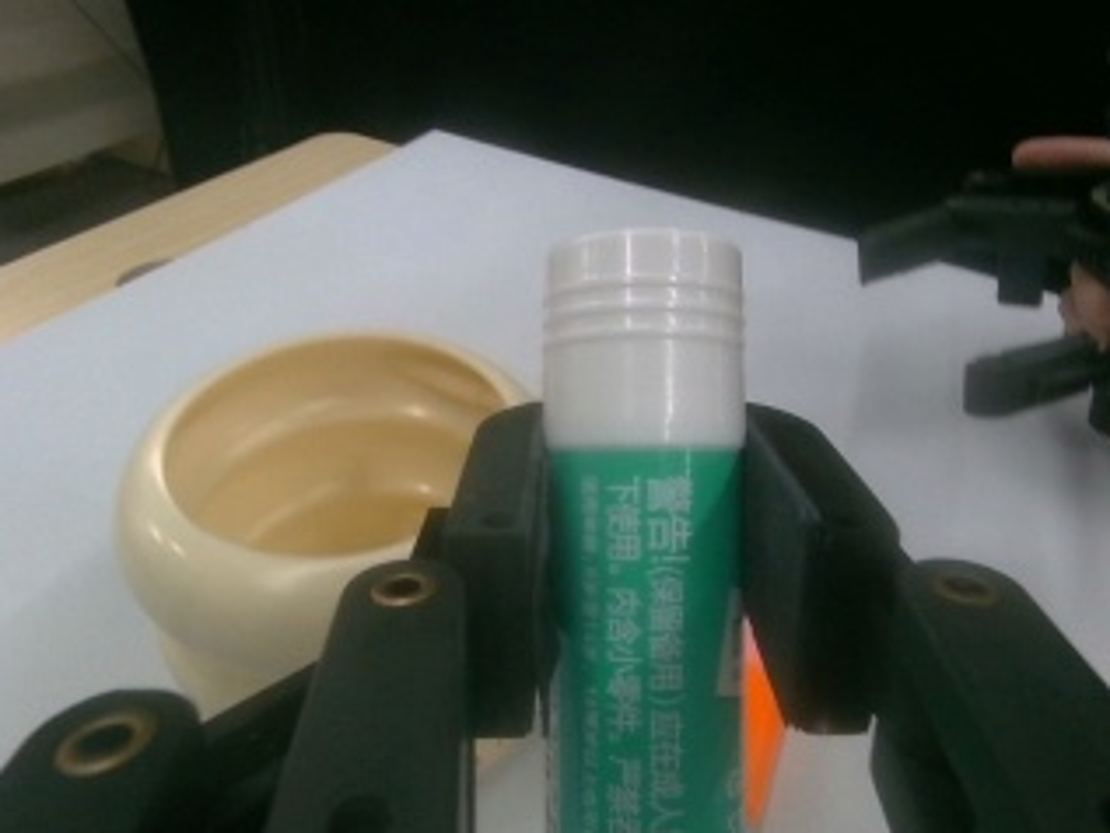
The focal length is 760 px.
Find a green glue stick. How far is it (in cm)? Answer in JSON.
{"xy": [642, 372], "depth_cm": 8.3}
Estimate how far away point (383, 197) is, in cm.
48.7
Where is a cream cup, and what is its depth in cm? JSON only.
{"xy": [295, 463], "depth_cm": 22.0}
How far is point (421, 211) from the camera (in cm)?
47.8
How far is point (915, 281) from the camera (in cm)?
46.2
